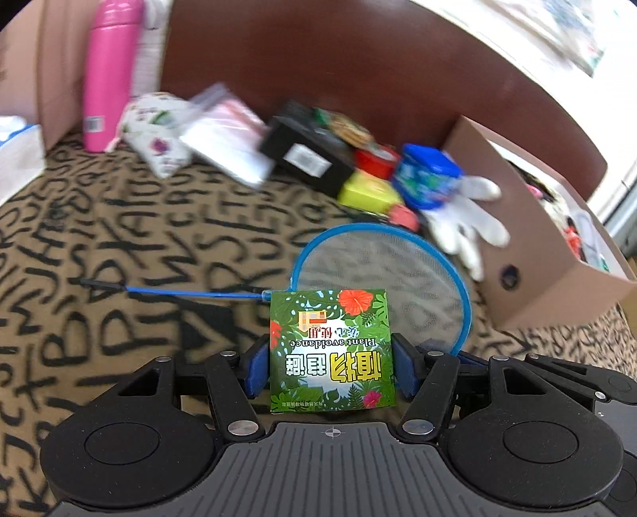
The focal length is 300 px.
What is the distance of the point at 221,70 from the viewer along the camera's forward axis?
10.80 inches

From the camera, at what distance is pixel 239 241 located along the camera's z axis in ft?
0.747

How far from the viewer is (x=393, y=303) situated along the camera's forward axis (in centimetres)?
14.8

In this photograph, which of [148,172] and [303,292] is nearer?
[303,292]

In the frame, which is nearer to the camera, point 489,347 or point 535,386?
point 535,386

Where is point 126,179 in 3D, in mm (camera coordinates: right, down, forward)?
(-187, -83, 216)

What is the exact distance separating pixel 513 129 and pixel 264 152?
381 mm

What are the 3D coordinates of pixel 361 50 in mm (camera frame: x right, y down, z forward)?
(35, -258, 278)

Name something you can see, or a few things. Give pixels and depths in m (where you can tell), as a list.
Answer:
- blue tub [428,175]: 0.282 m
- white glove [470,223]: 0.310 m
- black box [307,155]: 0.275 m
- pink bottle [108,76]
- brown cardboard box [546,247]: 0.220 m
- yellow box [368,193]: 0.305 m

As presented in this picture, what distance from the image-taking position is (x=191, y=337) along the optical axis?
0.166m

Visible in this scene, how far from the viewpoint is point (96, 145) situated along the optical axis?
240mm

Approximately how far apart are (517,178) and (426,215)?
11.1 centimetres

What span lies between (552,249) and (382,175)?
0.681 ft

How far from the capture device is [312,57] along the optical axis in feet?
0.921

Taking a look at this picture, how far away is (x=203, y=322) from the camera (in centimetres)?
17.5

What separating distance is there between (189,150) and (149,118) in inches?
2.61

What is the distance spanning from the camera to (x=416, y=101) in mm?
334

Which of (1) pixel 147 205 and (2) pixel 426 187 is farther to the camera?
(2) pixel 426 187
